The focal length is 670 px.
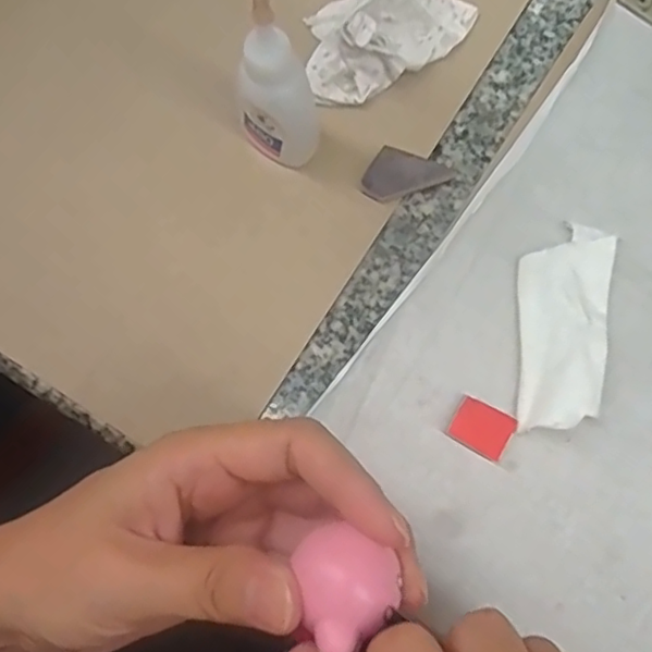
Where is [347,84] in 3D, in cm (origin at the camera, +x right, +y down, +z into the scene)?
(0.9, -10.3, 28.7)

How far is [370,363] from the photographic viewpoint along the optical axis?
0.262 meters

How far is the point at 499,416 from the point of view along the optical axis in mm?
255

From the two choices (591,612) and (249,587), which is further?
(591,612)

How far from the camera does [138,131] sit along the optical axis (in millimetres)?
428

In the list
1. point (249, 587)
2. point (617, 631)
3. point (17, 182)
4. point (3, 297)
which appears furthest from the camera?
point (3, 297)

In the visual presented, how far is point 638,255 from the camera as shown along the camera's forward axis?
10.73 inches

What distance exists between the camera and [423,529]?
0.249 m

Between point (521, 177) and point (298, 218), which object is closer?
point (521, 177)

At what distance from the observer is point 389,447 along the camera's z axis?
0.842 feet

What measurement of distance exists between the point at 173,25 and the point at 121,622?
34.1cm

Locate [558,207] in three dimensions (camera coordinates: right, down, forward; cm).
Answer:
(9.6, -4.9, 27.6)

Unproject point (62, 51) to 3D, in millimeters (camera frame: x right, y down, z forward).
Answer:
(-144, -149, 370)

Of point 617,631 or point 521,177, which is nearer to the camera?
point 617,631

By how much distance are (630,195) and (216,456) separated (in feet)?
0.667

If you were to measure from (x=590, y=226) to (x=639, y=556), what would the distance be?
0.426 feet

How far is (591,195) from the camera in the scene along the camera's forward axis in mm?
277

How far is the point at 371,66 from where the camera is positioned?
282 mm

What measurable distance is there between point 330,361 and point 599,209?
0.128 metres

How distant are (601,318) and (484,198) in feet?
0.220

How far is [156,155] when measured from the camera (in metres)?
0.446

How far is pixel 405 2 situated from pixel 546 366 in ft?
0.542

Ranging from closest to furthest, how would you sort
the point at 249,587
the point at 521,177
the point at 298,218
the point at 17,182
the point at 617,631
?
the point at 249,587 < the point at 617,631 < the point at 521,177 < the point at 17,182 < the point at 298,218
